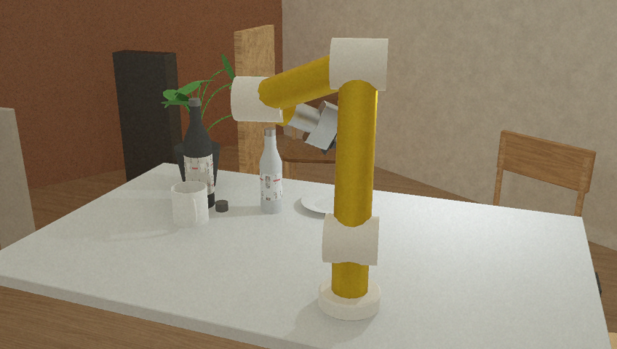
the cap at <221, 206> further than 110 cm from cam
1. Yes
2. No
=> 1.
What is the depth value of the spot at <228, 65>?
1. 271.3 cm
2. 164.6 cm
=> 2.
Is the spot at <342, 291> nearer to the point the photo was taken from than the mug at <190, 203>?
1. Yes
2. No
=> 1.
What's the distance from my viewpoint to the bottle at <198, 151>?
1. 78.6 cm
2. 151.1 cm
=> 2.
Estimate depth: the spot at <347, 299>.
1. 307.0 cm
2. 108.2 cm
3. 182.3 cm
=> 2.
I want to know how far the cap at <221, 206> is from the mug at <190, 203>.
1. 8.4 cm
2. 4.0 cm
3. 12.2 cm
4. 5.8 cm
=> 3.
What's the camera depth reading for the spot at <268, 80>?
1. 71.1 cm
2. 26.9 cm
3. 43.7 cm
4. 115.5 cm
=> 4.
